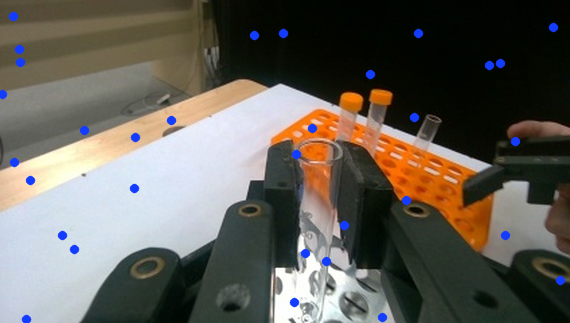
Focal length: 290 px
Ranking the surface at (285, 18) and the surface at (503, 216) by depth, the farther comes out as the surface at (285, 18).
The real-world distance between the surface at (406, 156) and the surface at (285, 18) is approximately 44.3 inches.
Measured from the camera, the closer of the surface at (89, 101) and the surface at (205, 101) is the surface at (205, 101).
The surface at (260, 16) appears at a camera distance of 52.8 inches.
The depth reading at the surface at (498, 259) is 12.1 inches.
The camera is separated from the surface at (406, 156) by 13.9 inches.
